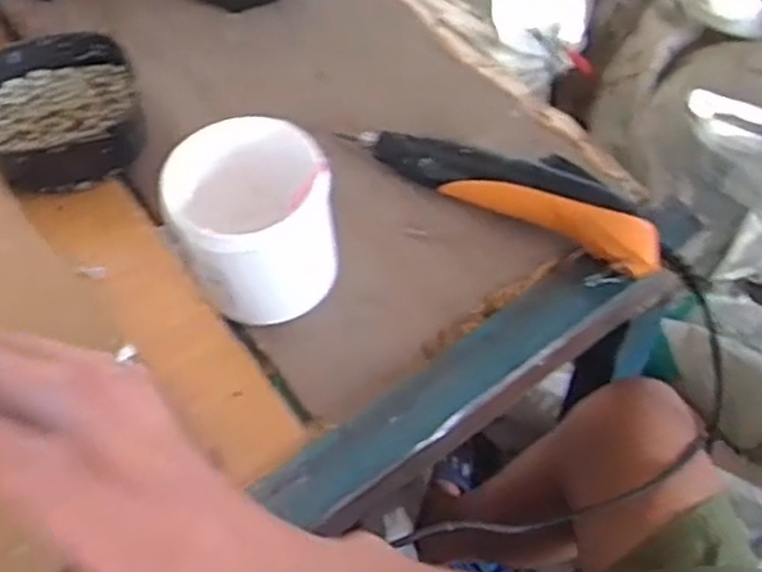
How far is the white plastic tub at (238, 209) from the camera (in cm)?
54.5
